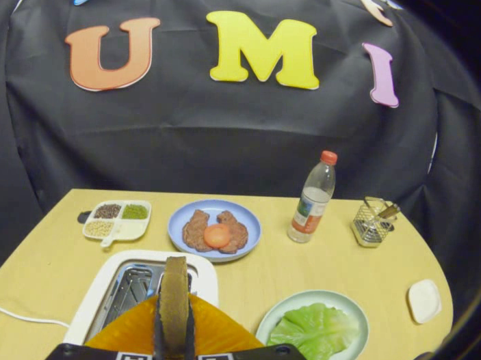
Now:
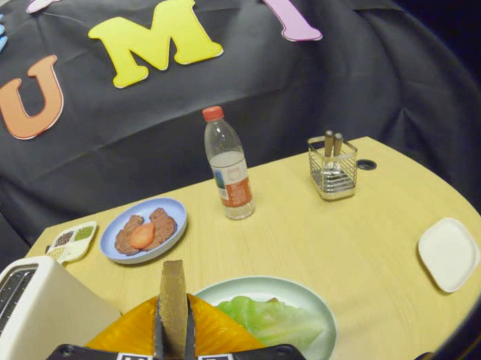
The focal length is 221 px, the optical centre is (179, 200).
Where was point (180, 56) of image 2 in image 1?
[281, 75]
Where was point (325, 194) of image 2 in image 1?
[361, 241]
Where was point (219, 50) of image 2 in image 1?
[315, 84]
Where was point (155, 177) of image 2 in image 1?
[208, 175]
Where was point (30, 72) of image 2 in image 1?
[123, 25]
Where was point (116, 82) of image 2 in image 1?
[213, 73]
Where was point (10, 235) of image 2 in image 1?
[23, 184]
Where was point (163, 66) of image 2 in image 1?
[263, 78]
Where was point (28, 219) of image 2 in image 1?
[49, 172]
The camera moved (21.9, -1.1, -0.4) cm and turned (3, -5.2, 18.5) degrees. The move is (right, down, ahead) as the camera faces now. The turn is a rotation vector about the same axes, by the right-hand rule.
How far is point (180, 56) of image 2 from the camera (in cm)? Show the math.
Match in image 1: (281, 75)
Lens distortion: too large to triangulate
Estimated depth ≈ 53.7 cm
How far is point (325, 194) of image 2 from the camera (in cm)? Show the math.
Match in image 1: (361, 241)
Lens distortion: too large to triangulate
Estimated depth ≈ 35.8 cm
